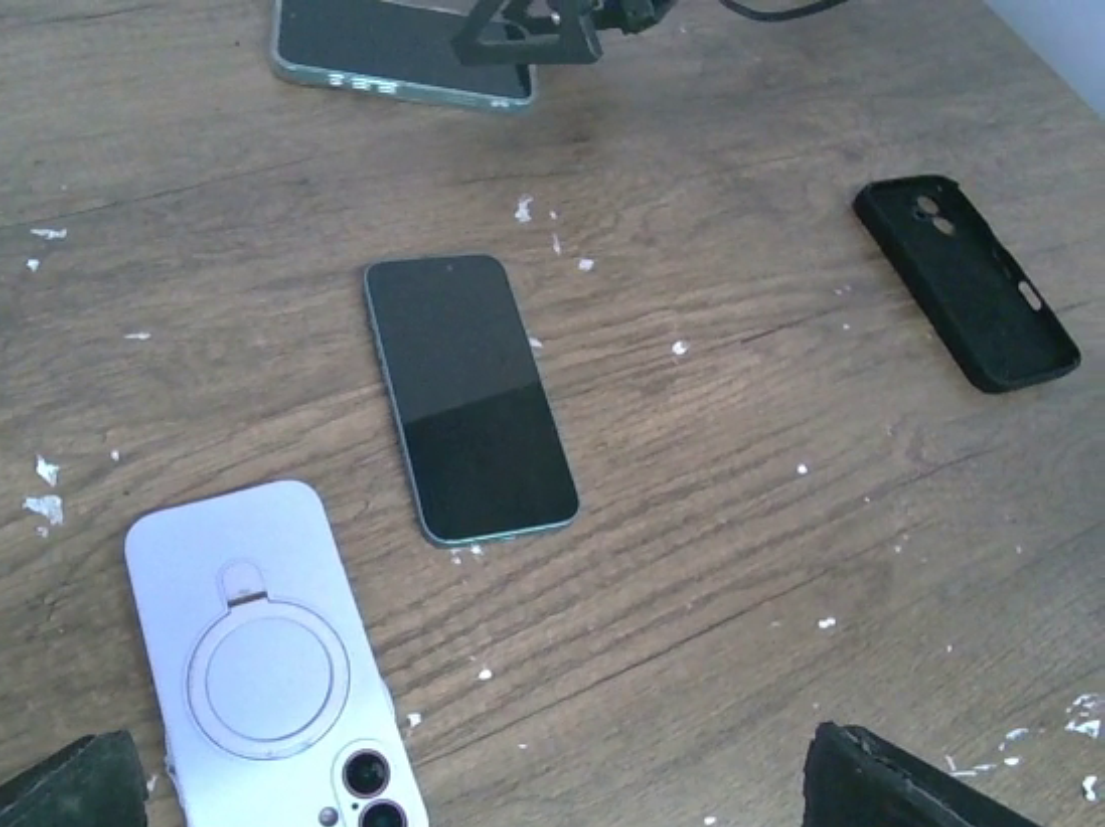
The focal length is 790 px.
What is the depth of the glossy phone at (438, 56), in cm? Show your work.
Physical size ≈ 15.0 cm
Endpoints: (274, 32), (533, 70)
Apparent size = √((533 - 274)² + (70 - 32)²) = 262 px
Distance = focal length × physical size / apparent size = 790 × 15.0 / 262 = 45.2 cm
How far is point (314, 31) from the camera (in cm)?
44.3
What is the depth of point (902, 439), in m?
0.408
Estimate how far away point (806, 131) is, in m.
0.510
